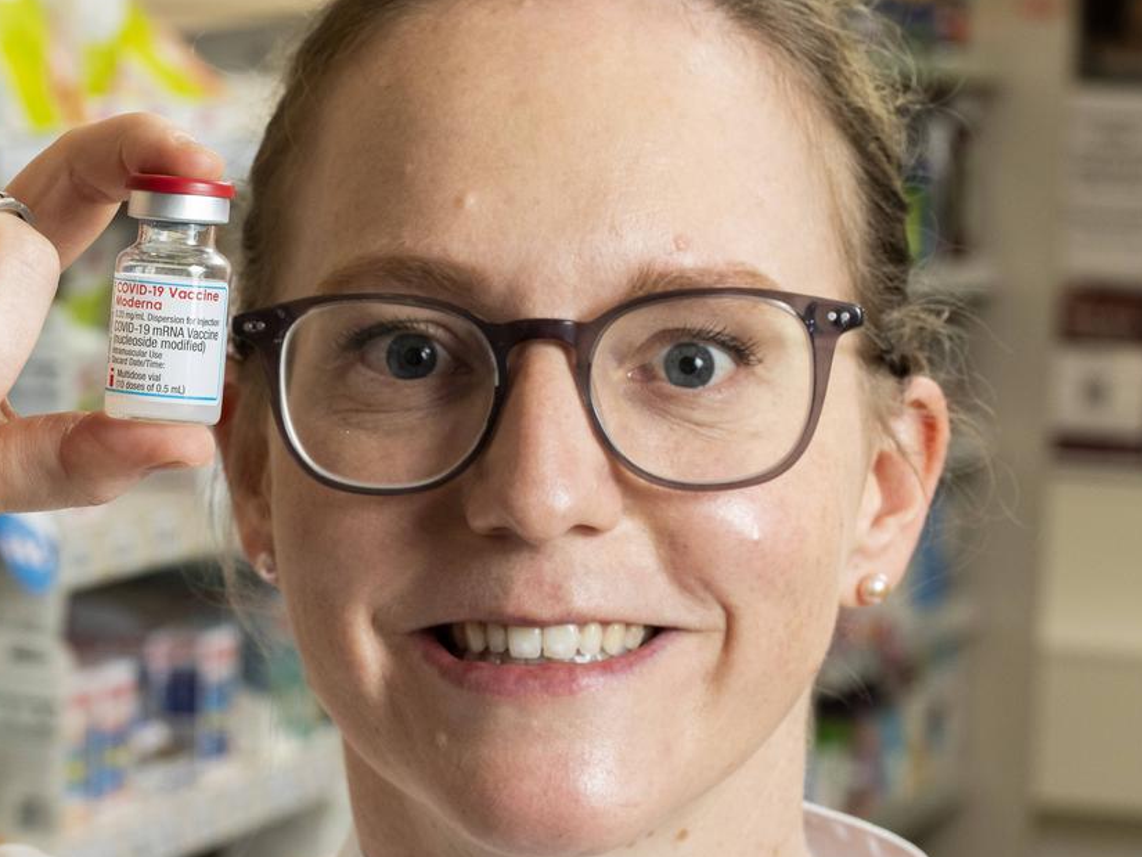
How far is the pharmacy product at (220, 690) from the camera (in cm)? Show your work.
Edge pixels: (215, 625), (215, 758)
True size ≈ 21.1 cm
Size in the image = 758 - 625 = 133 px
Focal length ≈ 1980 px
Depth = focal length × true size / size in the image = 1980 × 21.1 / 133 = 314.1 cm
